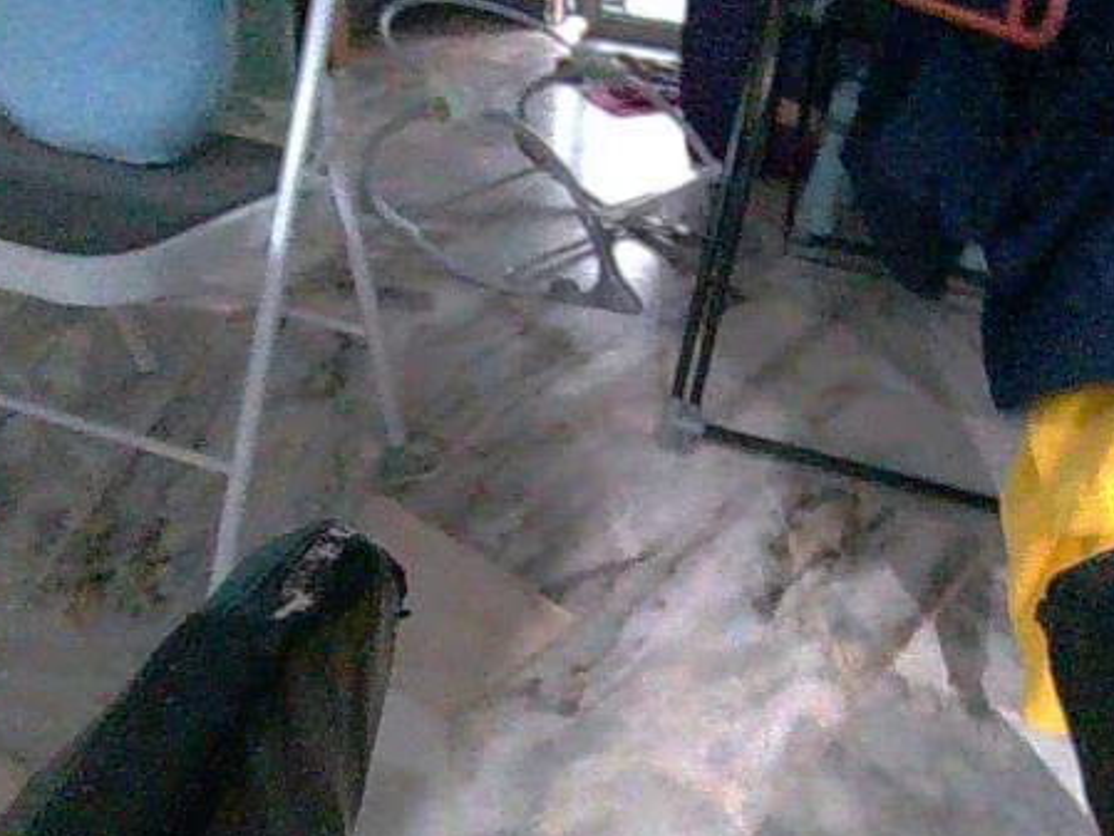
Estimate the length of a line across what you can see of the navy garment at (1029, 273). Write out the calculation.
True size ≈ 22.7 cm
Endpoints: (1029, 53), (1029, 403)
Apparent size = 403 - 53 = 350 px
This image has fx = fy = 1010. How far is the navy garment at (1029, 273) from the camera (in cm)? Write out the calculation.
Depth = focal length · true size / apparent size = 1010 · 22.7 / 350 = 65.5 cm
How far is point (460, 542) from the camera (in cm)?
108.4
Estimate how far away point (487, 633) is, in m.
0.99
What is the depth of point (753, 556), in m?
1.12
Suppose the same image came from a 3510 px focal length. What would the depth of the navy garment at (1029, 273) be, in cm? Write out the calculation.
Depth = focal length · true size / apparent size = 3510 · 22.7 / 350 = 227.6 cm
